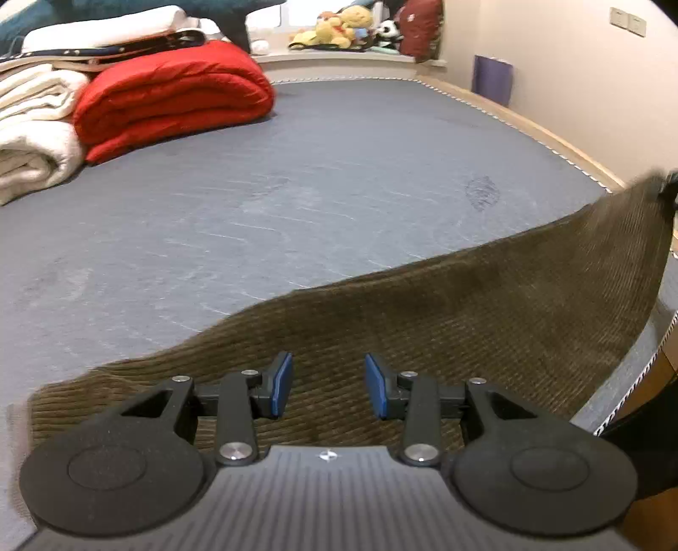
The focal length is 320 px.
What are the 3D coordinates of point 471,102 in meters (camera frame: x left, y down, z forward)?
(-0.563, -0.718, 1.023)

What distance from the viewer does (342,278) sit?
34.8 centimetres

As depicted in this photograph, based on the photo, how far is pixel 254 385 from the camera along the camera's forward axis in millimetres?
101

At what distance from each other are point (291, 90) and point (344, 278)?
41.16 inches

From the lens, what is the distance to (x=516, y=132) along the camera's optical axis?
819 mm

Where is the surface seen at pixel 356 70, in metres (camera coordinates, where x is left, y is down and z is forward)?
(-0.119, -0.964, 1.199)

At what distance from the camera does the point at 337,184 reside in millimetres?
502

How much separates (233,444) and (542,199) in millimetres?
656

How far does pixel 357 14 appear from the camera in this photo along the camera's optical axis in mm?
1105

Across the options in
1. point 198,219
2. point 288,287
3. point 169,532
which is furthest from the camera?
point 198,219

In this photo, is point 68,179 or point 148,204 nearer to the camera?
point 148,204

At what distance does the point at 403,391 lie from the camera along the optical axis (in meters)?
0.099

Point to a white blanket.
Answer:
(33, 140)

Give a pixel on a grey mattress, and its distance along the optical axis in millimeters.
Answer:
[296, 203], 459 millimeters

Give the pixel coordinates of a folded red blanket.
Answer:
(173, 98)

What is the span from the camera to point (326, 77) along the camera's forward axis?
1192mm

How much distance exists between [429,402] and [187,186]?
553 millimetres

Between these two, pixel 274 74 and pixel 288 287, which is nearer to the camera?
pixel 288 287

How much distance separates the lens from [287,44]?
4.329 ft

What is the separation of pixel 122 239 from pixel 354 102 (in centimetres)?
83.6
